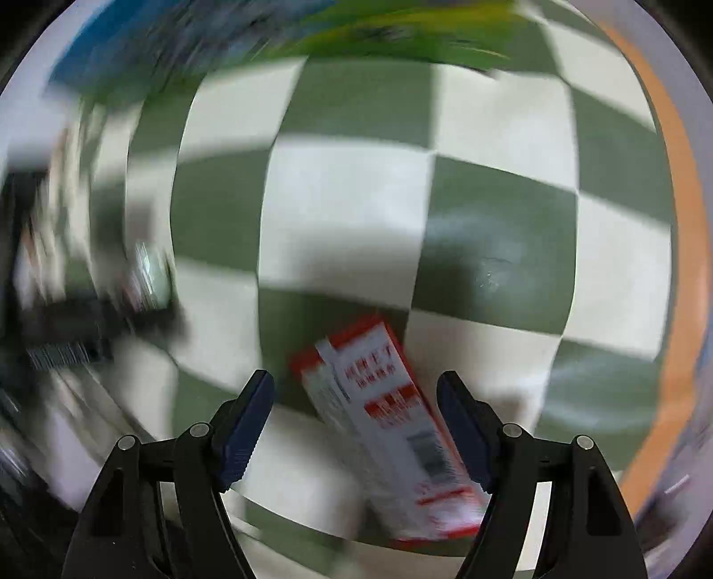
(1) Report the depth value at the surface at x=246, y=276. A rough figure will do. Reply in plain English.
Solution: Roughly 6 inches.
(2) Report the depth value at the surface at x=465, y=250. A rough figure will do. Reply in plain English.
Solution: Roughly 5 inches.
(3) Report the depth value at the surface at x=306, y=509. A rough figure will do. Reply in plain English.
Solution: Roughly 6 inches.
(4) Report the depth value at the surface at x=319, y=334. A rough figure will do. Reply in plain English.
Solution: Roughly 6 inches.
